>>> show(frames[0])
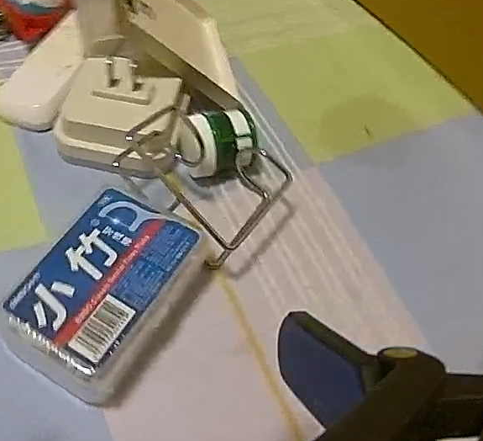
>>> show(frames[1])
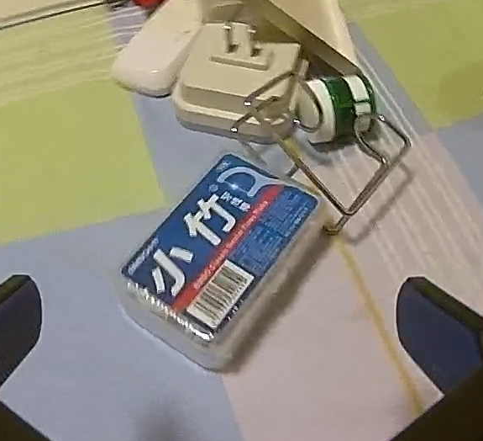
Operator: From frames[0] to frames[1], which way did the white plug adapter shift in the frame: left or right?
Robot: right
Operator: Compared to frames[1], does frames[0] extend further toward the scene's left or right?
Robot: right
